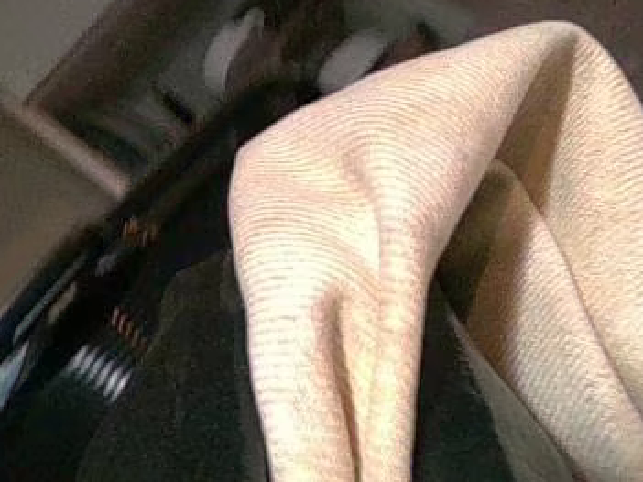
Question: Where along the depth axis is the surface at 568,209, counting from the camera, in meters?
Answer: ~0.088 m

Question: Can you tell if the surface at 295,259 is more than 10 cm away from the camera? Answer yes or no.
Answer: no

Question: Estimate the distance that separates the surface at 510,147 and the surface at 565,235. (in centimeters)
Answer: ~1.2 cm

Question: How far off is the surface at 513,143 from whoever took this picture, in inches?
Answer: ~3.6 in

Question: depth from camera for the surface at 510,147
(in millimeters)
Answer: ~92 mm

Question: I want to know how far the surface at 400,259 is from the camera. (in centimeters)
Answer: ~6.7 cm

